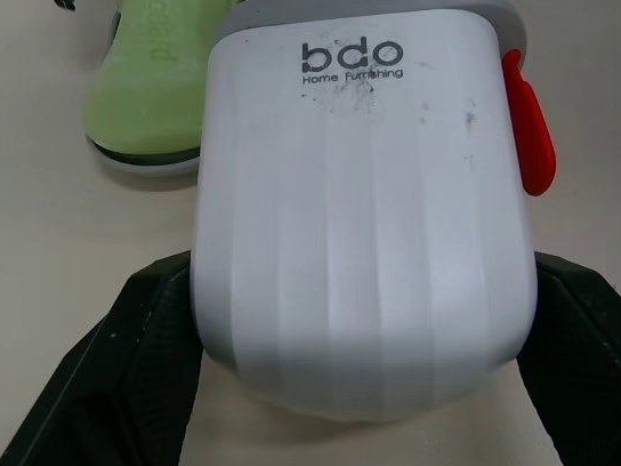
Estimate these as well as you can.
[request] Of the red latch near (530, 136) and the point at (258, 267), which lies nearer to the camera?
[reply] Looks like the point at (258, 267).
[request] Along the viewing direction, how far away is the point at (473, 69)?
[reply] About 82mm from the camera.
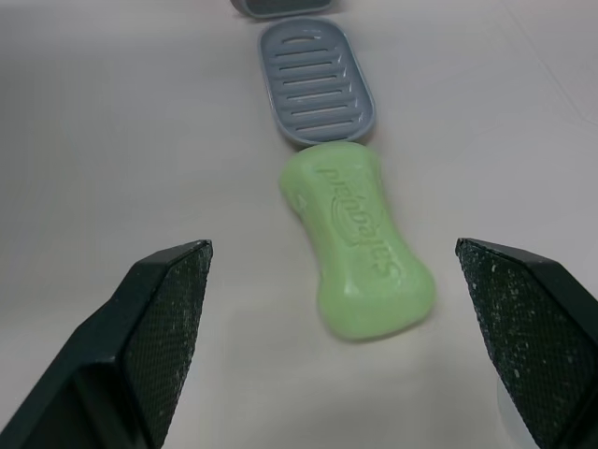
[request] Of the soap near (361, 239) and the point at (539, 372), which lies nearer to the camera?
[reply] Looks like the point at (539, 372).
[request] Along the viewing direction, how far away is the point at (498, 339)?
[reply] About 83mm from the camera.
